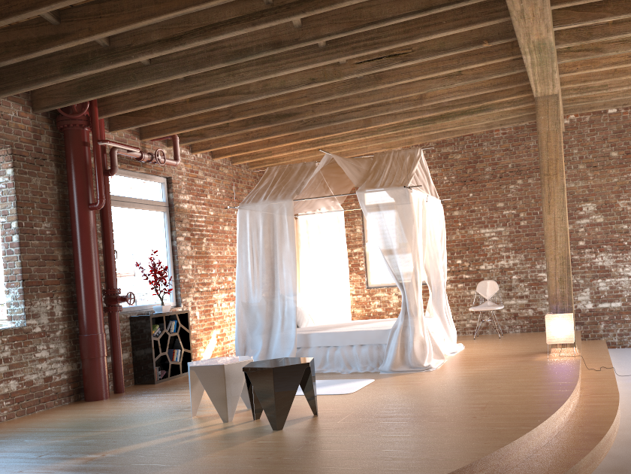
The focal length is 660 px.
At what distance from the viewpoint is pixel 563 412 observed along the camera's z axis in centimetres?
498

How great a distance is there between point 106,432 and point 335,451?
2268 mm

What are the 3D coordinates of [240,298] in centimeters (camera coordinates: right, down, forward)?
(-91, 76, 826)

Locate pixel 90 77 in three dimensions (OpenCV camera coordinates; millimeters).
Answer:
(-2256, -1586, 7034)

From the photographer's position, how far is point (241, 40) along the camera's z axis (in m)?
6.39

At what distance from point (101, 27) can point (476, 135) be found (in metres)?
6.81

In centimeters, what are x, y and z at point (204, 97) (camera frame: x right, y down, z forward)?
(-127, -159, 789)

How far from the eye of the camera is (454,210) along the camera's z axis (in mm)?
10890

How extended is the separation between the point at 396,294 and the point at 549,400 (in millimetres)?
6054

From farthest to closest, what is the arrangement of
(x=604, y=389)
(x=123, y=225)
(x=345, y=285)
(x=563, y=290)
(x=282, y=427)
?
(x=345, y=285) > (x=123, y=225) > (x=563, y=290) > (x=604, y=389) > (x=282, y=427)

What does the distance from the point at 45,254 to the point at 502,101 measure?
20.6 ft

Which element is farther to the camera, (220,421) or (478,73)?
(478,73)

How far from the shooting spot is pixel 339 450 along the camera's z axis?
169 inches

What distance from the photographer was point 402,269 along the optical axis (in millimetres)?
7601

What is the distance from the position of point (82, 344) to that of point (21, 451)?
224cm

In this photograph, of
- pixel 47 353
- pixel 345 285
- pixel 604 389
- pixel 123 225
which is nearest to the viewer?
pixel 604 389

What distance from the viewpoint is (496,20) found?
608cm

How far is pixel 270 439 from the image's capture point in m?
4.77

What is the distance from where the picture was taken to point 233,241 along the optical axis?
10.9m

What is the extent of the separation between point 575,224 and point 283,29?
20.0ft

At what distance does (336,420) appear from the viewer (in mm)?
5191

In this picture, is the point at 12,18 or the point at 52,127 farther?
the point at 52,127

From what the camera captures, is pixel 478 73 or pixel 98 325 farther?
pixel 478 73
